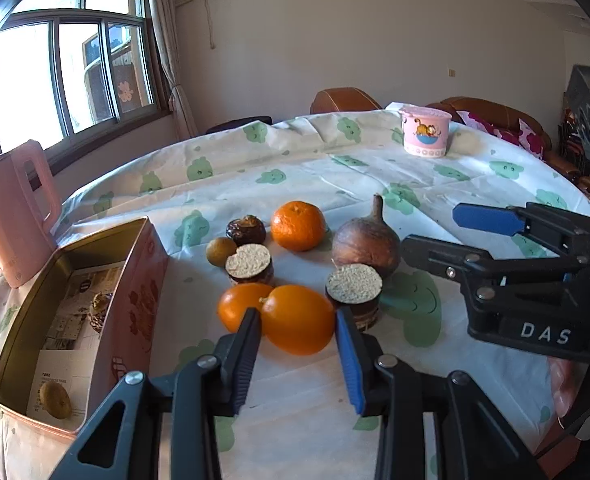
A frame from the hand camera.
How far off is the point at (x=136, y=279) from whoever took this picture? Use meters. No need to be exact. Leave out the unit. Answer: 0.15
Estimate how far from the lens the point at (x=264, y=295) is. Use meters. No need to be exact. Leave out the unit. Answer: 0.14
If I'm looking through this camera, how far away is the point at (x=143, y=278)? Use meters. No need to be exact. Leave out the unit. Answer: 0.16
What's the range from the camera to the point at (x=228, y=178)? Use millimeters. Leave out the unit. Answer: 371
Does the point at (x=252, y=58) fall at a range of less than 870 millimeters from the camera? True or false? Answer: False
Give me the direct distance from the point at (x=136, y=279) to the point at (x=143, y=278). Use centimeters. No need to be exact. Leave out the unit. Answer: 1
